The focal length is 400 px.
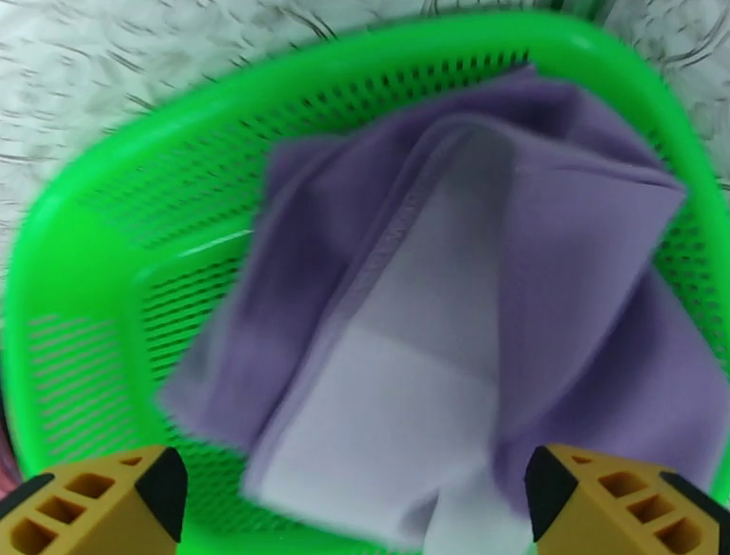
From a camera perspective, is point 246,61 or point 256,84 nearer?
point 256,84

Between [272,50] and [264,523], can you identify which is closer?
[272,50]

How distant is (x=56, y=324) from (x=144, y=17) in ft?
0.56

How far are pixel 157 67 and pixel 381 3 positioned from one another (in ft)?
0.36

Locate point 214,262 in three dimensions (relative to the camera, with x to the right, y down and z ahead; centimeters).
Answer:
(-9.1, -0.9, 23.1)

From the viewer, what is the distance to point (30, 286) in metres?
0.16

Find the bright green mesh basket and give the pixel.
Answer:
[128,174]

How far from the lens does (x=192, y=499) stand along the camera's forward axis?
211 millimetres

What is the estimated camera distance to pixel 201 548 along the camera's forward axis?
19.3 centimetres

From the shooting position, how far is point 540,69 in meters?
0.15

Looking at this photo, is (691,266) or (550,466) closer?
(550,466)

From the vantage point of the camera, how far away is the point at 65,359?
0.17 metres

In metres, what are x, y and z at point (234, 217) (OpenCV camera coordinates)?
(-0.077, -0.035, 0.227)

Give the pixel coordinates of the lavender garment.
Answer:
(480, 298)

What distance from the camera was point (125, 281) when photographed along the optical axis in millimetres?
229

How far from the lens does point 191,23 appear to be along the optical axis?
0.436 feet

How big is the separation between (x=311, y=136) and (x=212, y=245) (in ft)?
0.33

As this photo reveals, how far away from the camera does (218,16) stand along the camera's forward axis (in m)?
0.14

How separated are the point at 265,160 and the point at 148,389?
163mm
